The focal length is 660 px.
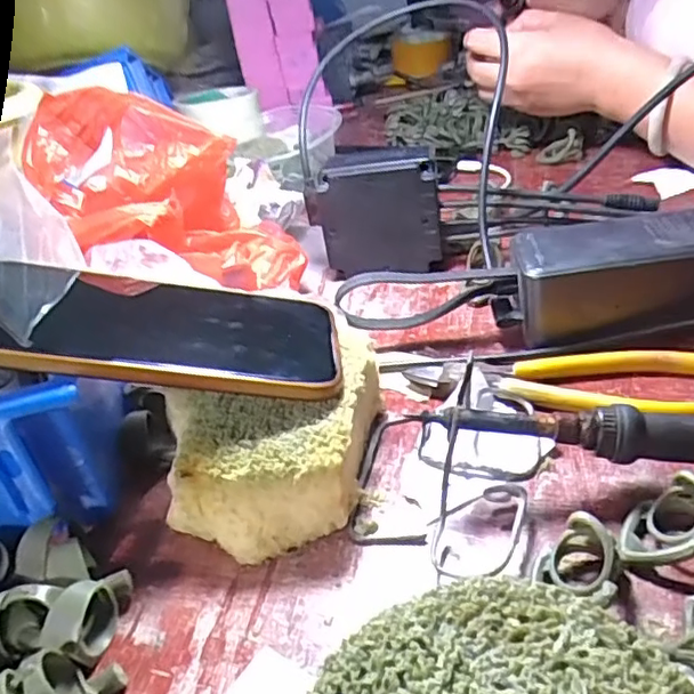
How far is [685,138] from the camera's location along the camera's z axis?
48.4 centimetres

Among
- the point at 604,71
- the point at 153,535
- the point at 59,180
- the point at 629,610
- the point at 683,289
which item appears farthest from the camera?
the point at 604,71

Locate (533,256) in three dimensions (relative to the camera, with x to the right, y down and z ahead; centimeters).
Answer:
(9.6, -4.7, 34.2)

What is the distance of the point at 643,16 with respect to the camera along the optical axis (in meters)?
0.554

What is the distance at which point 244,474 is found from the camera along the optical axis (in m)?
0.256

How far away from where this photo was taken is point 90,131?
37.6 cm

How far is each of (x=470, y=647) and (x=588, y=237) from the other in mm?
239

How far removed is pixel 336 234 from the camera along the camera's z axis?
0.453 meters

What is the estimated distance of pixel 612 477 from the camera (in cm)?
27.3

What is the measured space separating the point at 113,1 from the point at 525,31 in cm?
37.8

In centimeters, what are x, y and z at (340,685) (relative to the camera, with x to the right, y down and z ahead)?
(-0.2, 8.8, 17.3)

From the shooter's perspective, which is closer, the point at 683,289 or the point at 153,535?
the point at 153,535

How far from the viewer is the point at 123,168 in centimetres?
38.1

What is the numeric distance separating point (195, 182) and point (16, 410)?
21.2 cm

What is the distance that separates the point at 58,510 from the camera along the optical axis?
285 mm

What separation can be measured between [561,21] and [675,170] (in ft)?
0.515

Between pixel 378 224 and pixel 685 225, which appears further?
pixel 378 224

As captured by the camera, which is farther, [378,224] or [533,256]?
[378,224]

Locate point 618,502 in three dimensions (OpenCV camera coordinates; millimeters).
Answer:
(107, 62, 263)

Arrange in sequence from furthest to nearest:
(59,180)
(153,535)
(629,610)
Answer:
(59,180), (153,535), (629,610)

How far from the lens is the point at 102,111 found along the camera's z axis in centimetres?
37.3

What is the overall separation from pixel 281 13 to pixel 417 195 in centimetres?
42.7

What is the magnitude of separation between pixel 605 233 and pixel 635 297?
38 mm
